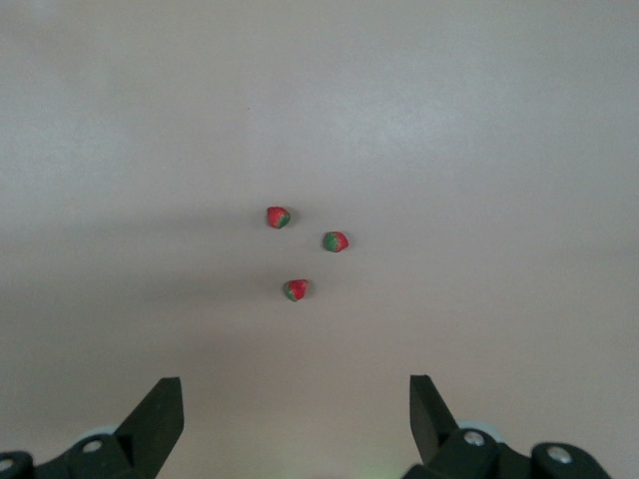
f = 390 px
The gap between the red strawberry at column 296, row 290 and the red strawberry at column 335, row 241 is 62 mm.
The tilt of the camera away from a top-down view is 12 deg.
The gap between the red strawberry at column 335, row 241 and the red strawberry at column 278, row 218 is 60 mm.
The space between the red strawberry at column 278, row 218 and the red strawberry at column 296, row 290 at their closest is 86 mm.
